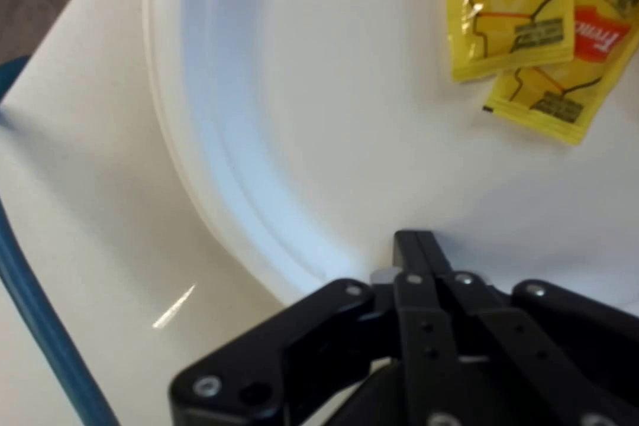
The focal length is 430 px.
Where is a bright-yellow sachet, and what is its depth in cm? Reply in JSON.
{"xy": [511, 34], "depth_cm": 13.6}
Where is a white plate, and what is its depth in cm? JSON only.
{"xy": [338, 149], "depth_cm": 15.9}
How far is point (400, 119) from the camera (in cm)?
15.4
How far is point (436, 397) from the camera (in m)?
0.074
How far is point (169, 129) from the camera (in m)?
0.148
